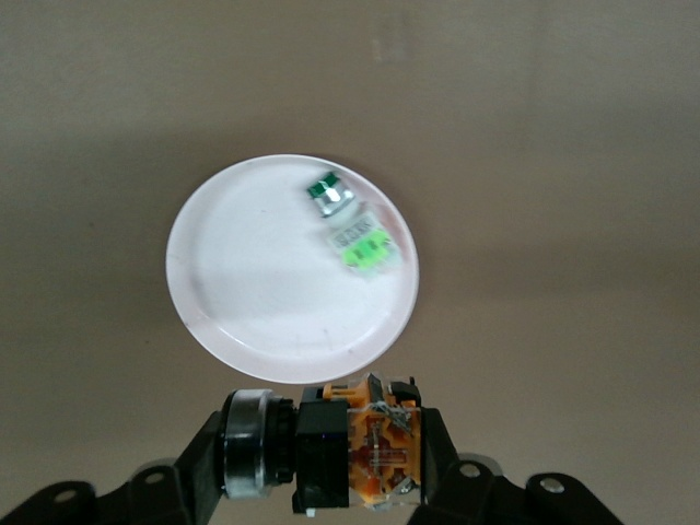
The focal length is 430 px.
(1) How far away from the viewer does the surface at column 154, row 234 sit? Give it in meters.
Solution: It's roughly 0.319 meters from the lens.
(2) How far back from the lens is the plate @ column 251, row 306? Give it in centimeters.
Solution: The plate @ column 251, row 306 sits about 34.1 centimeters away.
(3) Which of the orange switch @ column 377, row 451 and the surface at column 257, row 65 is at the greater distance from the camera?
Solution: I think the surface at column 257, row 65.
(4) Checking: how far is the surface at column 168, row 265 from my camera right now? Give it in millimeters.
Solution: 312 millimeters or so.
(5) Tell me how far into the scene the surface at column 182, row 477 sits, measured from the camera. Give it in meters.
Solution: Its depth is about 0.116 meters.
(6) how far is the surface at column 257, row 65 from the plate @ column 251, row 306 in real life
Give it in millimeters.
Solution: Roughly 178 millimeters.
